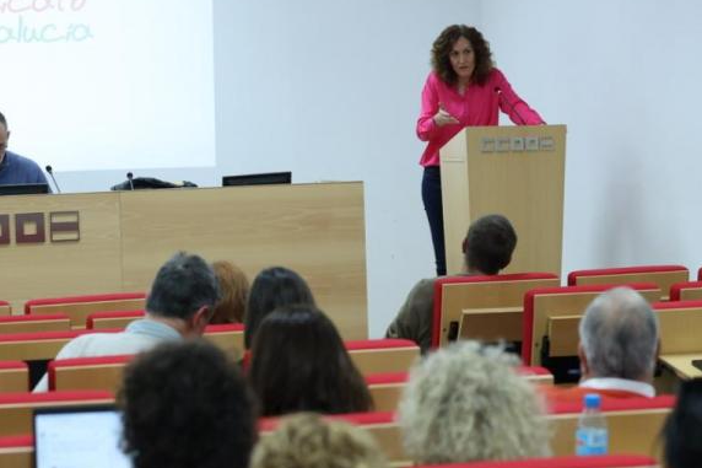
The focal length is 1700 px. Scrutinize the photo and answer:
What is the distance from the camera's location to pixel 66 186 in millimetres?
11850

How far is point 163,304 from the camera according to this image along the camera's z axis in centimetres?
493

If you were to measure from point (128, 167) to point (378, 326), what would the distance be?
2.32m

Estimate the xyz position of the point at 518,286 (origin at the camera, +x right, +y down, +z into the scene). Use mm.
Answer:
(628, 199, 6426)

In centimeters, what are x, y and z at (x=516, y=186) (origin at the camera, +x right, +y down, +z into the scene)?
(90, -26, 942)

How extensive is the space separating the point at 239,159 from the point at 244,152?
63 millimetres

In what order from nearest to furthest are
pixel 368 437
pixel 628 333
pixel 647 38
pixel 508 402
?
1. pixel 368 437
2. pixel 508 402
3. pixel 628 333
4. pixel 647 38

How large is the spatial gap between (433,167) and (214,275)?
17.2ft

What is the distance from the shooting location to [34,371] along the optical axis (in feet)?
18.4

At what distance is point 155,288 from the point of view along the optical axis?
4944mm

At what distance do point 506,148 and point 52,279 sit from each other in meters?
2.59

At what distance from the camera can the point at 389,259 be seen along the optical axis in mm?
12812

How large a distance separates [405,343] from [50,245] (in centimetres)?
375

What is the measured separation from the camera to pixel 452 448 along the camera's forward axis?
130 inches

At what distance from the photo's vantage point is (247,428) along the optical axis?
10.8 feet

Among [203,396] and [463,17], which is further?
[463,17]

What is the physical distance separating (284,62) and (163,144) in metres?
1.13

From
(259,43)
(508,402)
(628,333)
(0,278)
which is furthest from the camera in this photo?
(259,43)

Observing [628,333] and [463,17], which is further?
[463,17]

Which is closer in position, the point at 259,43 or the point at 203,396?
the point at 203,396

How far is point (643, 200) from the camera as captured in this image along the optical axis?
1054cm

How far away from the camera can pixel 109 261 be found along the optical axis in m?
8.75

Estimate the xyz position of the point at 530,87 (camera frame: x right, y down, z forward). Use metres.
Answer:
(1.27, -1.03, 12.19)
